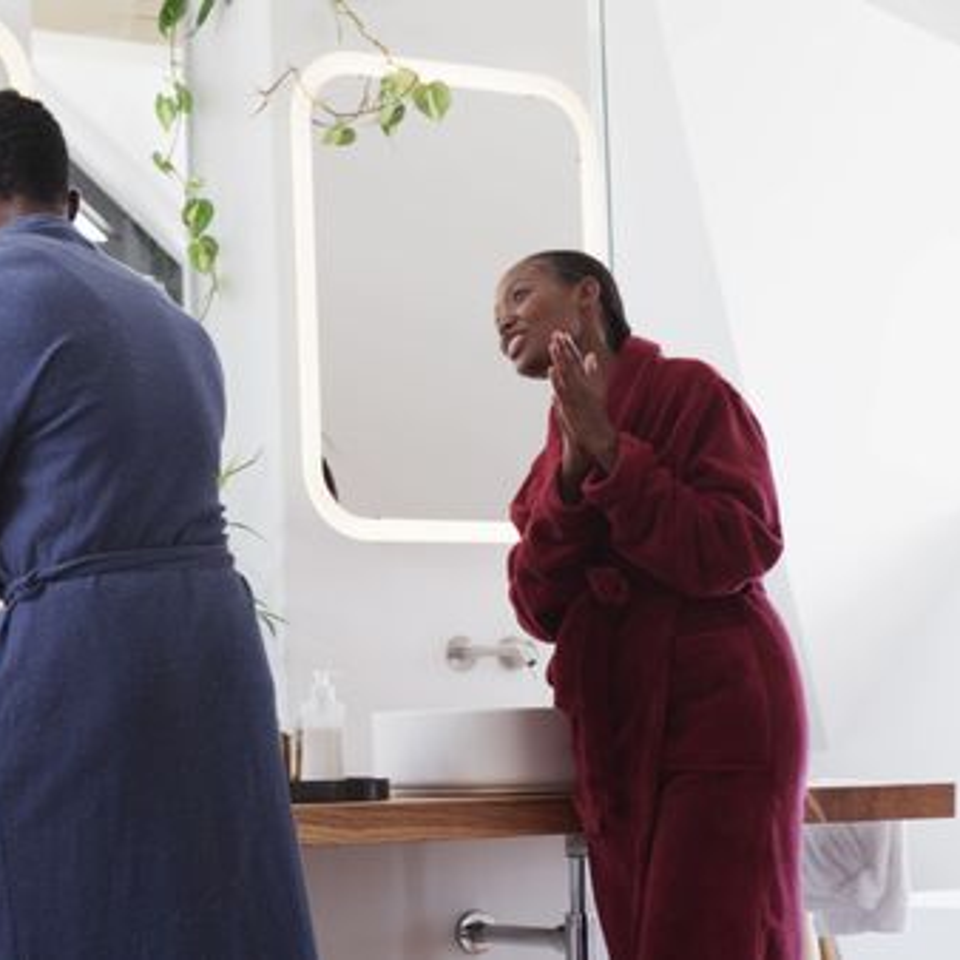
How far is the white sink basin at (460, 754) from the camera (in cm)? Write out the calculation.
Opposite edges: (372, 749), (572, 749)
True size ≈ 23.0 cm
Size in the image = 572 - 372 = 200 px
Focal length ≈ 2320 px
Distance = focal length × true size / size in the image = 2320 × 23.0 / 200 = 266.8 cm
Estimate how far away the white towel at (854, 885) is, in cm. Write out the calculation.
Opposite edges: (853, 822), (852, 935)
True size ≈ 14.8 cm
Size in the image = √((853 - 852)² + (935 - 822)²) = 113 px
Distance = focal length × true size / size in the image = 2320 × 14.8 / 113 = 303.9 cm
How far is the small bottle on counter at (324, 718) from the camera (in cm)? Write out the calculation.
Opposite edges: (322, 669), (321, 780)
True size ≈ 13.2 cm
Size in the image = √((322 - 321)² + (780 - 669)²) = 111 px
Distance = focal length × true size / size in the image = 2320 × 13.2 / 111 = 275.9 cm
